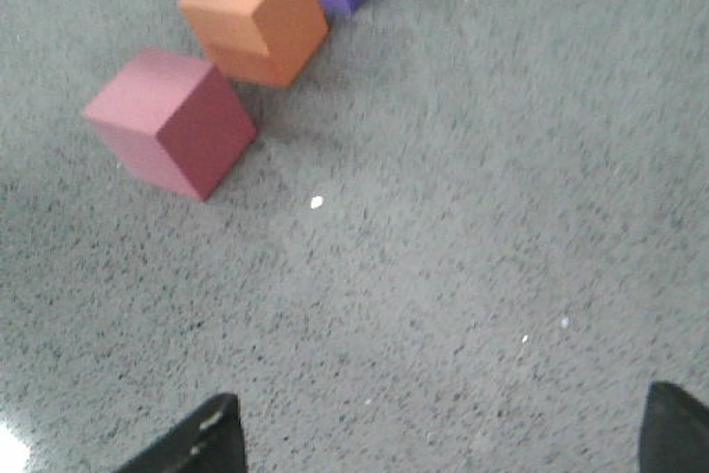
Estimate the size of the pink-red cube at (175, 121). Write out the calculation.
Real size ~ 8.5 cm
Edge pixels: (128, 169), (222, 75)
Size in pixels = sqrt((222 - 128)**2 + (169 - 75)**2) = 133 px
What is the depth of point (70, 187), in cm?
45.3
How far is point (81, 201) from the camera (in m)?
0.444
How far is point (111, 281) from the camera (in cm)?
40.2
